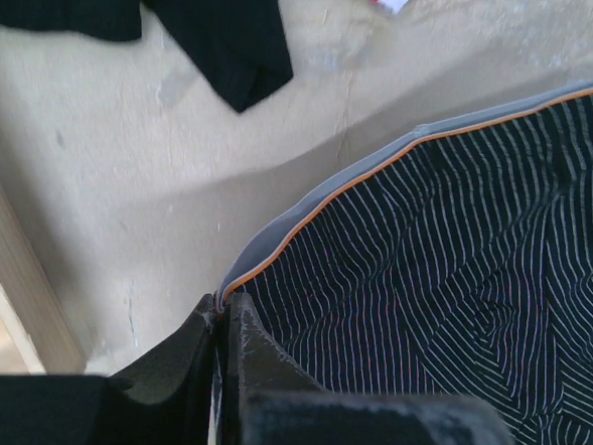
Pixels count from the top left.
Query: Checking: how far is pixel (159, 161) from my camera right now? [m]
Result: 0.216 m
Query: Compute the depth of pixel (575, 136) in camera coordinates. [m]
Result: 0.235 m
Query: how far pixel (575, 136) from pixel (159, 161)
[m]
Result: 0.213 m
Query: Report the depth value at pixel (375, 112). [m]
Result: 0.244 m
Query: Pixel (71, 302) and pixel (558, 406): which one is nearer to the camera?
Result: pixel (71, 302)
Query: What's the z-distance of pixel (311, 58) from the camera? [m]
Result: 0.231 m
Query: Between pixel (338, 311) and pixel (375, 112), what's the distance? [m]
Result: 0.112 m
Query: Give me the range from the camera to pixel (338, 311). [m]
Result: 0.243 m
